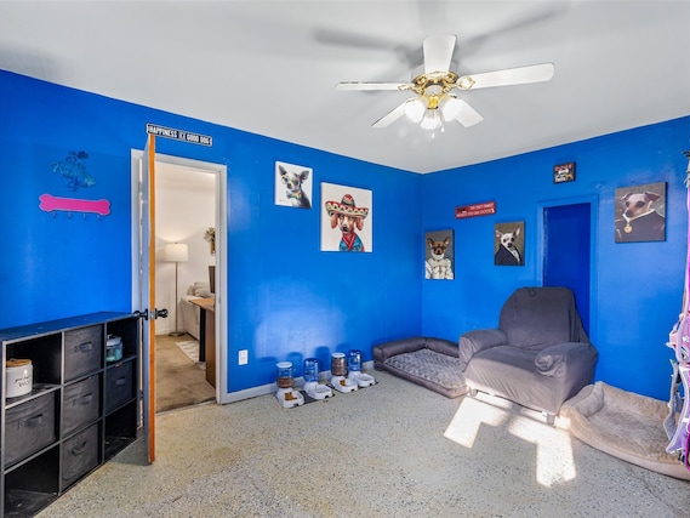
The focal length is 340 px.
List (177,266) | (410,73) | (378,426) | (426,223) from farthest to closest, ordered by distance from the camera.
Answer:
(177,266), (426,223), (378,426), (410,73)

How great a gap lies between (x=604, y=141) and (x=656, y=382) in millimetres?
2097

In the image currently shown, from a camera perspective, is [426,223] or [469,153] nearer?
[469,153]

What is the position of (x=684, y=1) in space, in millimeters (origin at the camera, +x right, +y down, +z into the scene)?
(1481, -1126, 1551)

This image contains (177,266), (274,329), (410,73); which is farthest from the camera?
(177,266)

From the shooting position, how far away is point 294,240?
134 inches

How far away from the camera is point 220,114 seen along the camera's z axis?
2.67 meters

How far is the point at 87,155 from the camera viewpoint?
228 centimetres

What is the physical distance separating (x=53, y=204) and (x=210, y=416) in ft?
6.32

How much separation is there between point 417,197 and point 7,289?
4204mm

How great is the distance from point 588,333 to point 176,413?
3.76 m

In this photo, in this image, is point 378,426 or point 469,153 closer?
point 378,426

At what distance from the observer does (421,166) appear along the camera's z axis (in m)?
4.33

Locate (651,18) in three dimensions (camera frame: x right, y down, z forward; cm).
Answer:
(144, -113, 166)

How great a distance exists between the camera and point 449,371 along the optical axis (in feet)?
11.8

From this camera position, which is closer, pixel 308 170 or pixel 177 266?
pixel 308 170

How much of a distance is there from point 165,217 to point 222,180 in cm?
338

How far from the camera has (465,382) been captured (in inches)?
129

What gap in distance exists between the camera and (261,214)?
315cm

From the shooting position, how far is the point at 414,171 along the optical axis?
180 inches

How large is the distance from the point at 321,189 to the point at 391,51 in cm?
181

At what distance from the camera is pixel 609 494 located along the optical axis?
1909mm

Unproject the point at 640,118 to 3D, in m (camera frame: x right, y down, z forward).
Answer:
(2.34, -1.12, 2.79)
